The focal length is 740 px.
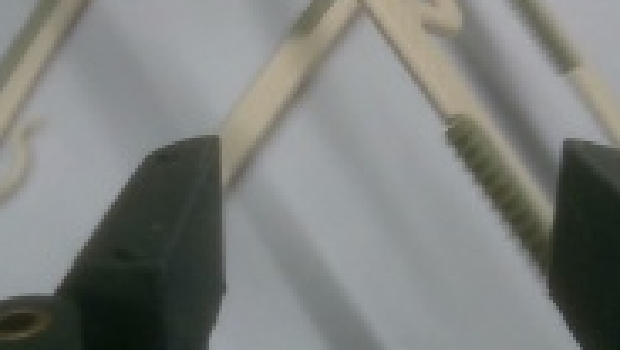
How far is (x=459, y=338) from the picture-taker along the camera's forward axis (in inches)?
7.81

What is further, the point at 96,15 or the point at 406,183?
the point at 96,15

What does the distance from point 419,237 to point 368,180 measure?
2.2 centimetres

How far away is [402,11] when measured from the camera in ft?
0.791

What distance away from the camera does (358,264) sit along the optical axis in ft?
0.677

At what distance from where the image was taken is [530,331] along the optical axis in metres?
0.199

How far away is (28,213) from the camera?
211mm

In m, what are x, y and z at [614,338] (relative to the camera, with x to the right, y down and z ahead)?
(0.035, 0.019, 0.085)

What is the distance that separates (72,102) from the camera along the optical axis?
0.226m

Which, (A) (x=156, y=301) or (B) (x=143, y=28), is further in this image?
(B) (x=143, y=28)

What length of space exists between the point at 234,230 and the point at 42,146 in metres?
0.064

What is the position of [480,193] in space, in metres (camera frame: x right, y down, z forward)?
(0.050, 0.005, 0.215)

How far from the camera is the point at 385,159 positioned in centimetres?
21.9

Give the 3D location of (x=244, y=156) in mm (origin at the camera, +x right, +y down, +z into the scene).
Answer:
(-19, -6, 218)

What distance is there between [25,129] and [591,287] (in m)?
0.181

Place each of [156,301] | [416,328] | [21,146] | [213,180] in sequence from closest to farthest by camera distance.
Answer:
1. [156,301]
2. [213,180]
3. [416,328]
4. [21,146]

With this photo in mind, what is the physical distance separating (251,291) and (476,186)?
0.238 ft

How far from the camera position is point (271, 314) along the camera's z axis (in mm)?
200

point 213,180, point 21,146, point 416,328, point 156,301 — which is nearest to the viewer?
point 156,301

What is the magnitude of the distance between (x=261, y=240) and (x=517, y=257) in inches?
2.85

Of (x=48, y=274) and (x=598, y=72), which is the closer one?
(x=48, y=274)

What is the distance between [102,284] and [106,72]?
0.558ft

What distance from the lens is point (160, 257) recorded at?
73 mm
